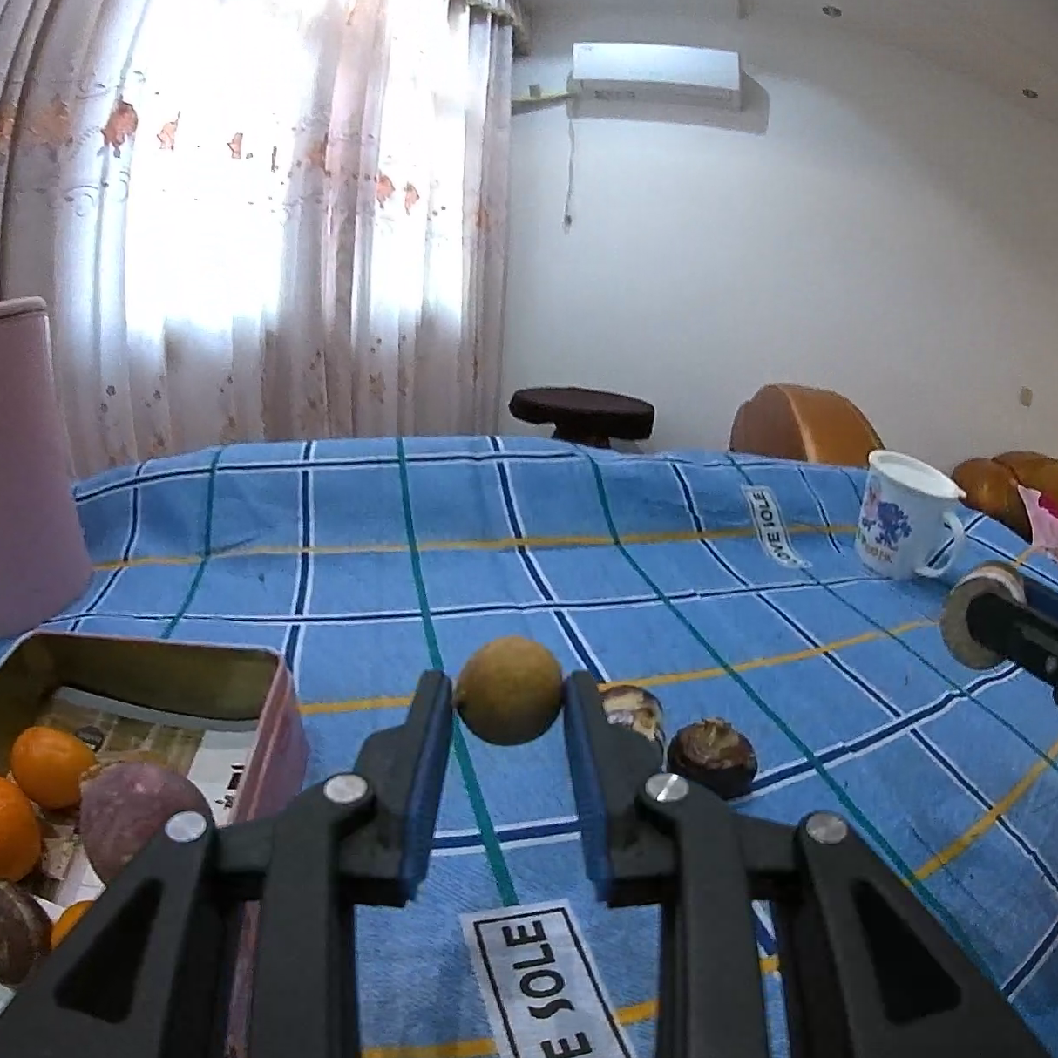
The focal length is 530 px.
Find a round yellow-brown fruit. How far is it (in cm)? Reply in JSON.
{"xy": [510, 682], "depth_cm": 11.2}
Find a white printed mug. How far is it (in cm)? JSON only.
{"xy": [912, 502], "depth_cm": 36.4}
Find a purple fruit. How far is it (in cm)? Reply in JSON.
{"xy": [127, 804], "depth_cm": 11.5}
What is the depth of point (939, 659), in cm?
27.8
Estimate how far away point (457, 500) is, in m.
0.405
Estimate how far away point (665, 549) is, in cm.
40.7
